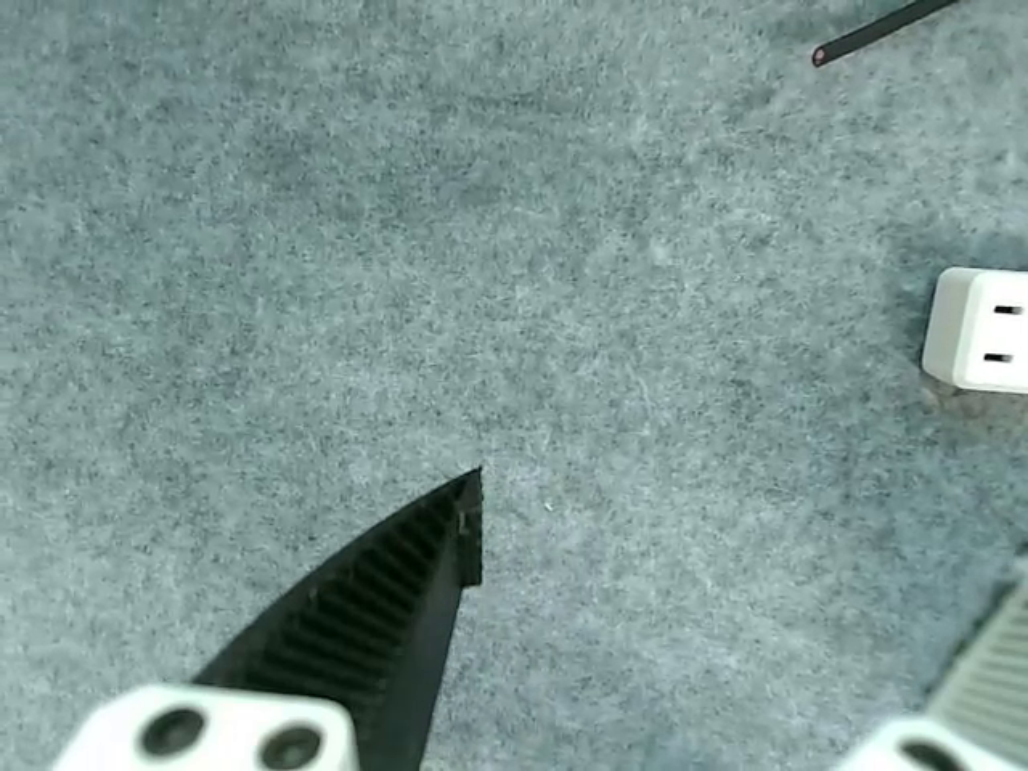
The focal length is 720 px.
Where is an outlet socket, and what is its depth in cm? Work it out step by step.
Pixel: (980, 328)
Opposite edges: (973, 389), (981, 269)
Size in pixels = sqrt((981 - 973)**2 + (389 - 269)**2) = 120 px
Actual size ~ 2.9 cm
Depth = focal length * actual size / size in pixels = 720 * 2.9 / 120 = 17.4 cm
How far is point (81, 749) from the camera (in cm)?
6.8
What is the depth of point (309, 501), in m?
0.232
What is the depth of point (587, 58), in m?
0.201
